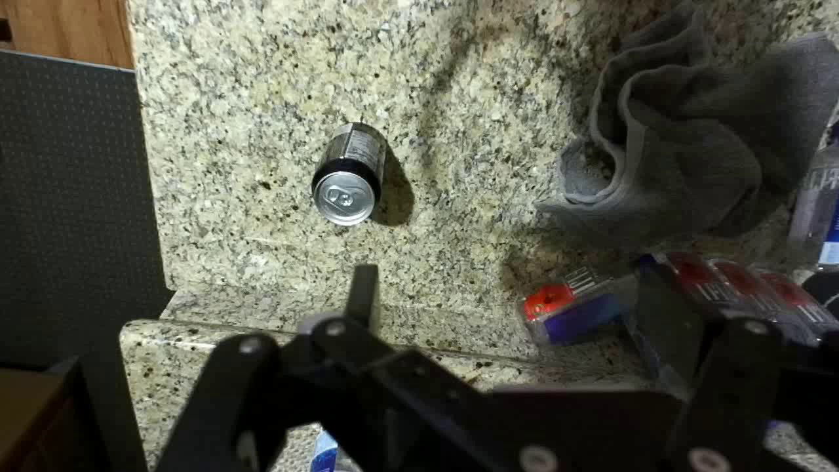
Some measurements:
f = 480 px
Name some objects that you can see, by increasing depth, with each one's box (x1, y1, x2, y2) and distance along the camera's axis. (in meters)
- silver black soda can: [311, 123, 387, 226], 0.426 m
- gray cloth towel: [536, 1, 839, 246], 0.458 m

